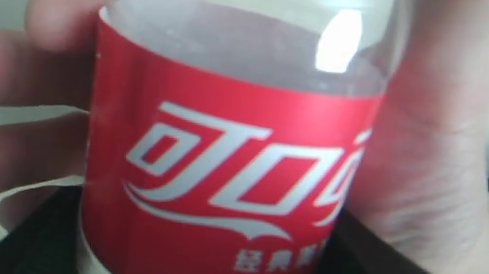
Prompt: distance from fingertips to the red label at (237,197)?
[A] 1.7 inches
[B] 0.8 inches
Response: A

